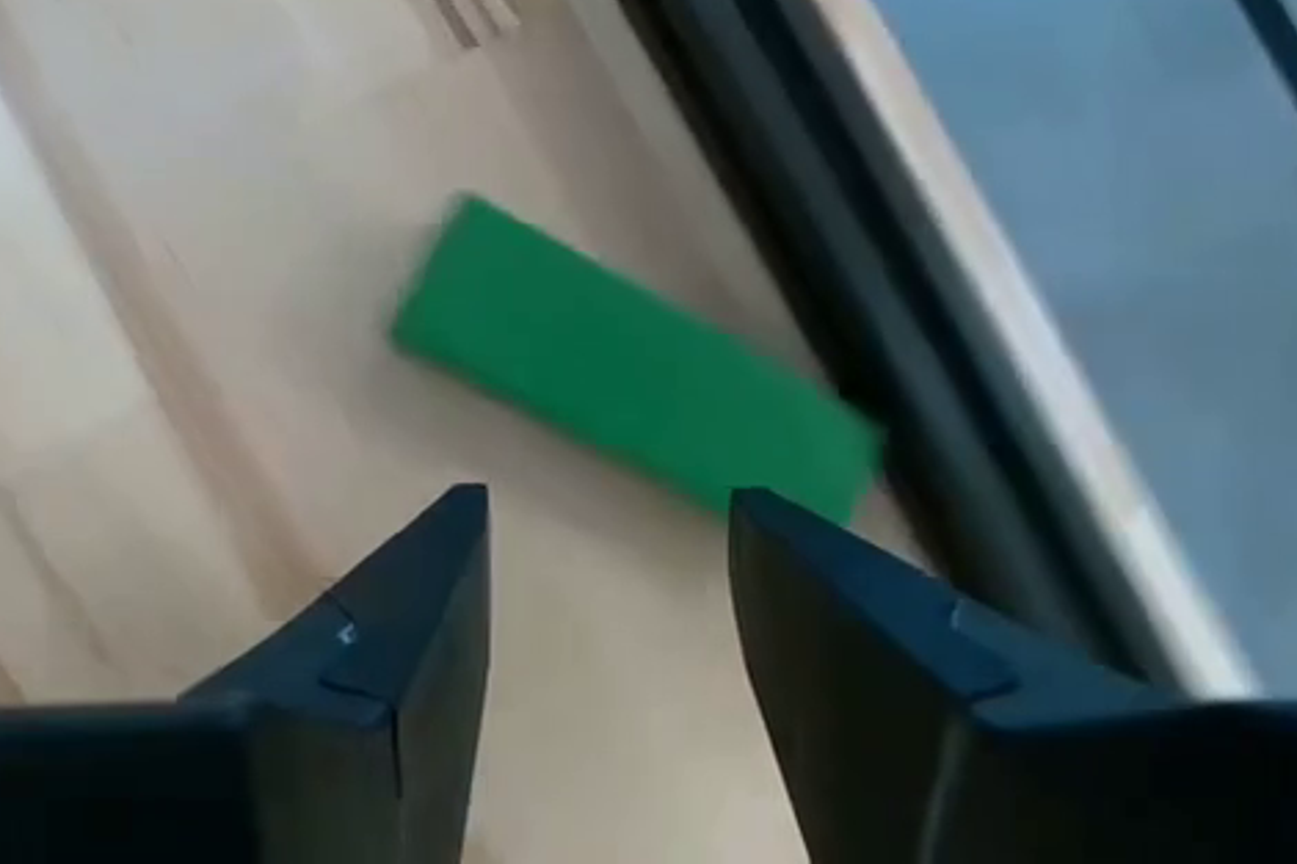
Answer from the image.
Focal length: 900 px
> Do you know how wide the lone green block is?
2.4 centimeters.
> Distance, the black rail at (834, 285) to the lone green block at (633, 390)?
4.0 centimeters.
> Roughly how long would you say the lone green block is?
7.4 centimeters.
> Camera-to-black rail range?
14.4 centimeters.
